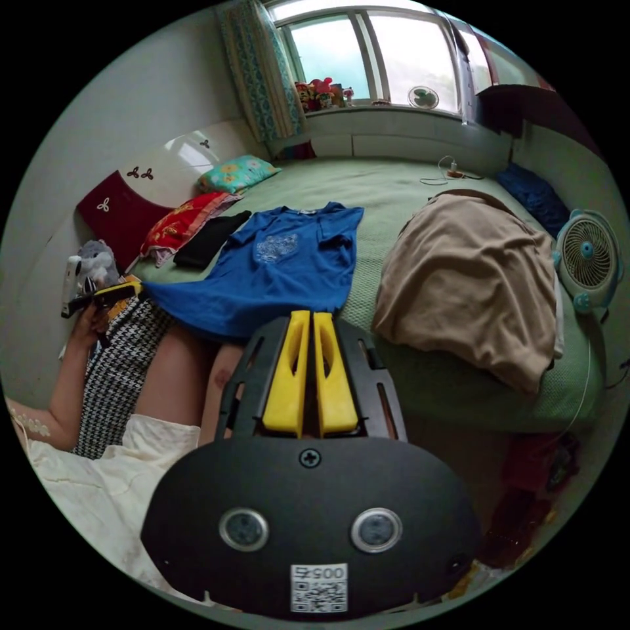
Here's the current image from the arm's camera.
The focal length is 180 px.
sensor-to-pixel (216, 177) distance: 98.6cm.
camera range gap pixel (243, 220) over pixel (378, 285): 32.8cm.
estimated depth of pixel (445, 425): 29.5cm.
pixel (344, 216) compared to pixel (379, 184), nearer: Pixel (344, 216).
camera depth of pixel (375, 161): 112.2cm.
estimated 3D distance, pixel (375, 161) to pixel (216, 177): 123.9cm.
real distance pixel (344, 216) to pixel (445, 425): 67.2cm.
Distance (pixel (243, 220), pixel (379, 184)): 71.5cm.
